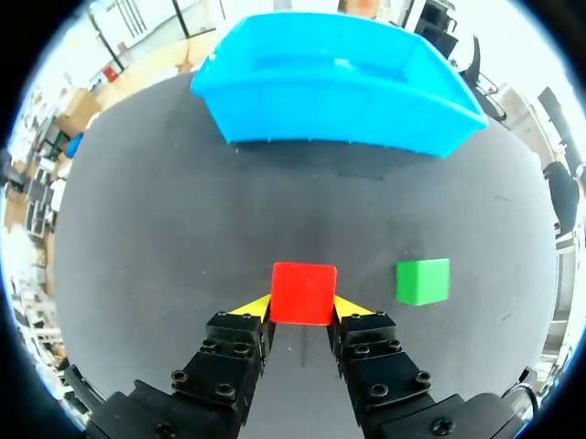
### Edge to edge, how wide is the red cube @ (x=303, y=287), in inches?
1.3 in

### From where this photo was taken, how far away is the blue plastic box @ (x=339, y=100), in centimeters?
10.5 cm

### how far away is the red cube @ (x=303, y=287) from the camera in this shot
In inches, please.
3.7 in

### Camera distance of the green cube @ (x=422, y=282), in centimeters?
10.3 cm

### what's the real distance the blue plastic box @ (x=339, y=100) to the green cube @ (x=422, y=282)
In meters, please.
0.130 m

